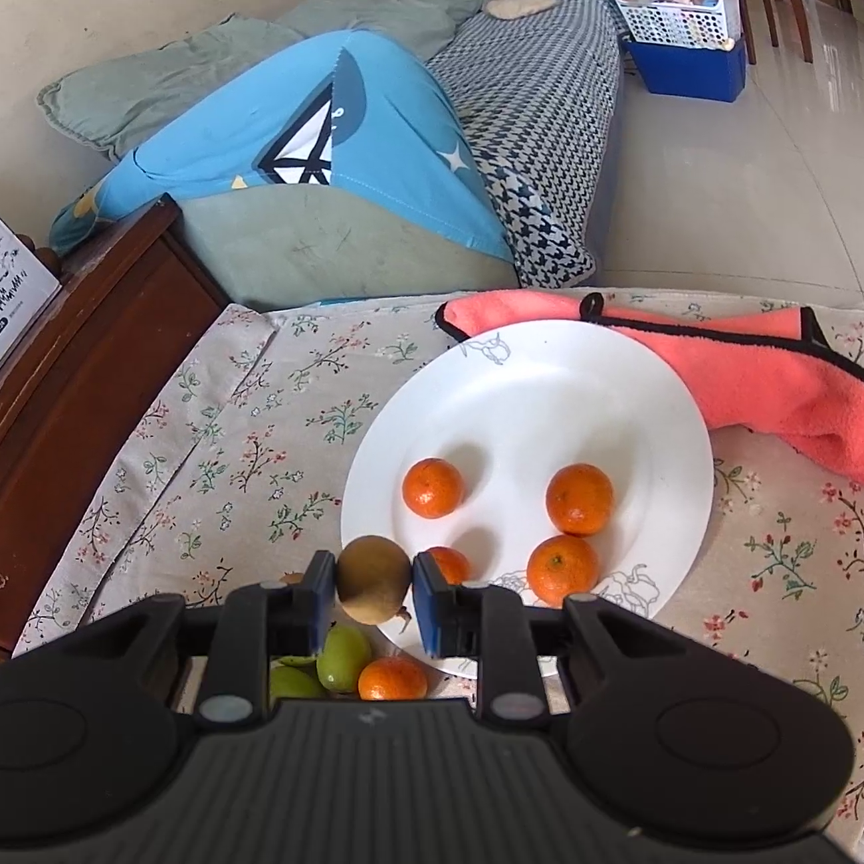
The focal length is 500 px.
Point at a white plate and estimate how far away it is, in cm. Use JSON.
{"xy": [519, 403], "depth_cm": 28.0}
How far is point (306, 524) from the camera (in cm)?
32.4
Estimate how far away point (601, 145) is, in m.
0.718
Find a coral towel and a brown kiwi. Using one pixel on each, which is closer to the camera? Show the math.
Coral towel: pixel (763, 373), depth ≈ 17.9 cm
Brown kiwi: pixel (371, 565), depth ≈ 13.7 cm
Comparison: 13.7 < 17.9
Closer: brown kiwi
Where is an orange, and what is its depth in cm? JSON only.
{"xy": [578, 499], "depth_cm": 20.4}
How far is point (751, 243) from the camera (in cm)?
65.3
